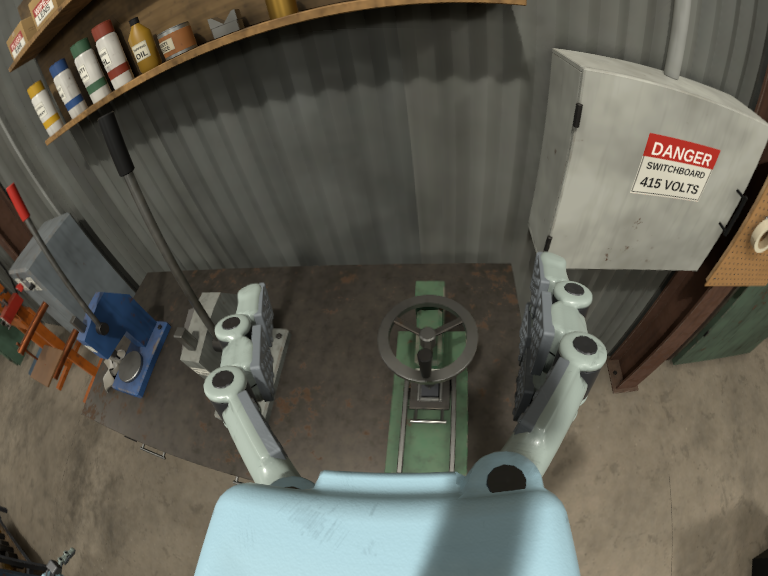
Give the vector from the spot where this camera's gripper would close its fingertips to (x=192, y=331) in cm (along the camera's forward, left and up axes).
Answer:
(48.4, 42.0, -9.0)

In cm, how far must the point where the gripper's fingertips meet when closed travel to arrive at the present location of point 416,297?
45.3

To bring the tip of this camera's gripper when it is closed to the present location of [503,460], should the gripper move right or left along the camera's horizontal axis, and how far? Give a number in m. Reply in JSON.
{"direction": "right", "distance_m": 0.017}

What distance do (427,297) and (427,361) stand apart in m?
0.17

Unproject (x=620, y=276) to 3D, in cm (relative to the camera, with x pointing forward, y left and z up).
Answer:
(106.9, -92.7, 4.5)

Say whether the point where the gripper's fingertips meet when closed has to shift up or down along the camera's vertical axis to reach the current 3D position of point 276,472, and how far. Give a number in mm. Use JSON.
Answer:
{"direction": "down", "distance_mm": 42}

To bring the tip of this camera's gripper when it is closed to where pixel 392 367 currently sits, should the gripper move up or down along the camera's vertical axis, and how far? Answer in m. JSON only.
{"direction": "down", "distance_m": 0.122}

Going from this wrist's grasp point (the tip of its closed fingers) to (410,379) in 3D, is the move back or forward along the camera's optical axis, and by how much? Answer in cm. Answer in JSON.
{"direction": "forward", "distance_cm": 35.4}

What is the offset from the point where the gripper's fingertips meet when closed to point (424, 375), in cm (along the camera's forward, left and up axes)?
(33.7, -5.5, -12.7)

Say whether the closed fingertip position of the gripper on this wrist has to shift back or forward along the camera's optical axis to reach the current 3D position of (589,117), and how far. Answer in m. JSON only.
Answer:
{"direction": "forward", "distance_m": 0.343}

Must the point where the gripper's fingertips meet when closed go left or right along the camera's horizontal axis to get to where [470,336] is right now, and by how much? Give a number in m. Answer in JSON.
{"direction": "right", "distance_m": 0.137}

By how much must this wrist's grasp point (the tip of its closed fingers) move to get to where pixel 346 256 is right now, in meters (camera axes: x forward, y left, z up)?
(1.013, 0.138, 0.115)

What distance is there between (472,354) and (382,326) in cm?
16.0

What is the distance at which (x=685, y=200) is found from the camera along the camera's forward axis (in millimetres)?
565

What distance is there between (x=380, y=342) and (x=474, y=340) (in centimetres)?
15.6

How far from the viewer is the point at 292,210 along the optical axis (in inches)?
40.27

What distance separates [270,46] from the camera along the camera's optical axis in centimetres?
61.1

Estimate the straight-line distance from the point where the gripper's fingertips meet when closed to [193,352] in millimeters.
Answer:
624

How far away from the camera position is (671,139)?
1.523ft

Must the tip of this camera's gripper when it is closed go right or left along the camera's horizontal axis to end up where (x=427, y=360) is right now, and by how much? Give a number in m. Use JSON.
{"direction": "right", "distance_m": 0.053}
